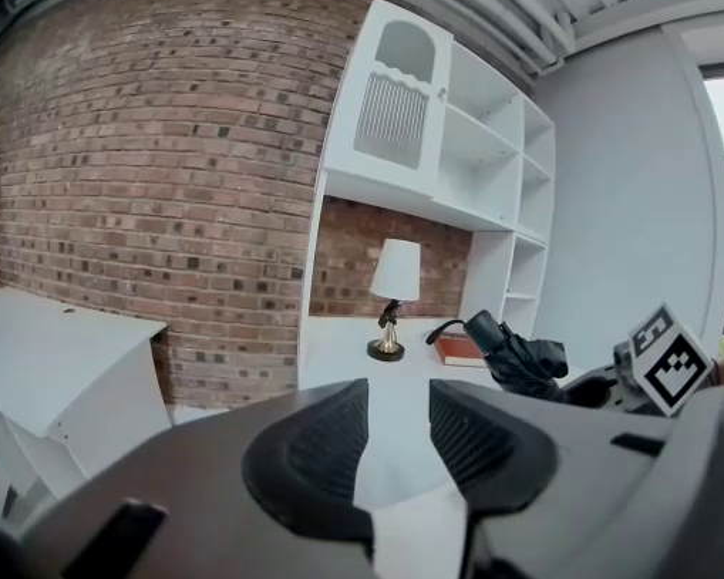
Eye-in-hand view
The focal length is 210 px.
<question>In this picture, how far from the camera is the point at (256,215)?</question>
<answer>28.2 inches.</answer>
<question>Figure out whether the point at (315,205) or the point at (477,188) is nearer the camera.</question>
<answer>The point at (315,205).</answer>
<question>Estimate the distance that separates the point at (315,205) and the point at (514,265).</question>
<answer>38.9 inches.</answer>
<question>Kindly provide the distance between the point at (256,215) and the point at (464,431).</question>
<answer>32.6 inches.</answer>
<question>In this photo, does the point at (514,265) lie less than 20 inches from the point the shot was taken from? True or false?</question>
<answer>False.</answer>
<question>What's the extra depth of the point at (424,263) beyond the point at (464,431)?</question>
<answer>33.7 inches.</answer>
